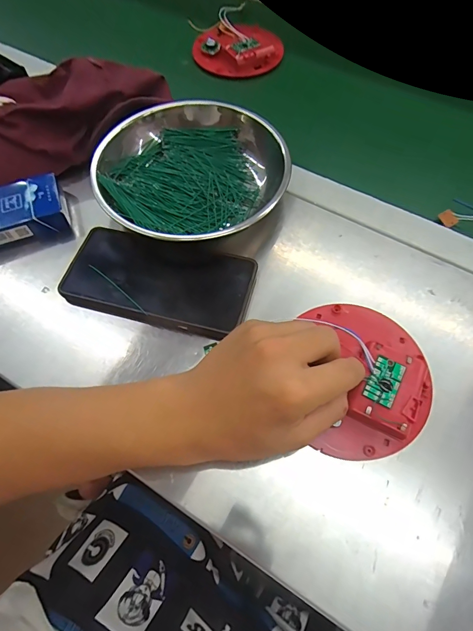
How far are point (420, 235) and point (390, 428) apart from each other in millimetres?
201

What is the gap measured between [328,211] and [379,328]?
0.14m

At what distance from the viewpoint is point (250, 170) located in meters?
0.40

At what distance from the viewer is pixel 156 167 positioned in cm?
38.1

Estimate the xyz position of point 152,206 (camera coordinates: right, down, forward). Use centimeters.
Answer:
(-7.9, -10.4, 34.4)

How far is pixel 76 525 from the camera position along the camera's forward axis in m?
0.39

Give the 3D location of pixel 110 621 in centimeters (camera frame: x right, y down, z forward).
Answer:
(-10.7, 26.1, 30.8)

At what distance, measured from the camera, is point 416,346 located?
29.4 cm

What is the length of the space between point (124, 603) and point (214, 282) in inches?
11.72

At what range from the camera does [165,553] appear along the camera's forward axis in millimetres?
353

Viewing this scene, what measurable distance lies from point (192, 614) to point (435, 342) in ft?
1.08

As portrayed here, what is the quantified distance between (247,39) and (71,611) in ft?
2.19

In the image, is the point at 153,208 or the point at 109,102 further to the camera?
the point at 109,102

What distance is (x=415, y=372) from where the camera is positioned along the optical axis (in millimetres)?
269

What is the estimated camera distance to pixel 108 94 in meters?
0.39

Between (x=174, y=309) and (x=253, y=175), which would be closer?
(x=174, y=309)

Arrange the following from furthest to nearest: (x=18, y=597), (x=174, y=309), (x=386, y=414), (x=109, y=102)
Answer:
(x=109, y=102) > (x=18, y=597) > (x=174, y=309) > (x=386, y=414)

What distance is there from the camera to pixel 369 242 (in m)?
0.35

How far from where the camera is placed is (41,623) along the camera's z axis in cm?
31.8

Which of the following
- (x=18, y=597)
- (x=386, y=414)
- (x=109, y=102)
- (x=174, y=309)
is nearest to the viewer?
(x=386, y=414)

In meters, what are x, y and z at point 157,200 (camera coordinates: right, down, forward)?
(-0.076, -0.110, 0.348)

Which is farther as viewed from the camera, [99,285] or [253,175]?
[253,175]

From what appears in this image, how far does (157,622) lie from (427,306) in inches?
14.45
